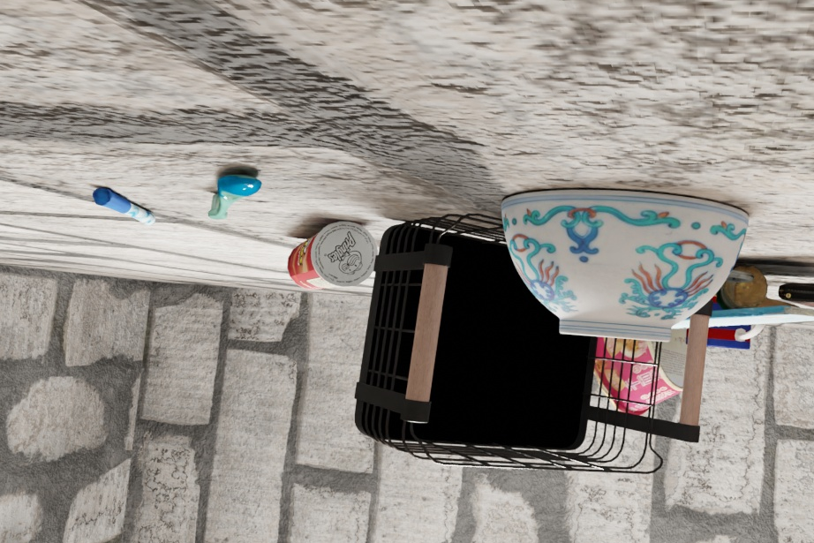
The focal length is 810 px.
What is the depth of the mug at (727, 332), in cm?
95.3
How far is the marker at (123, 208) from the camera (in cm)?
62.1
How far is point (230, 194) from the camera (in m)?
0.480
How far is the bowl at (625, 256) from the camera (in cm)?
47.6
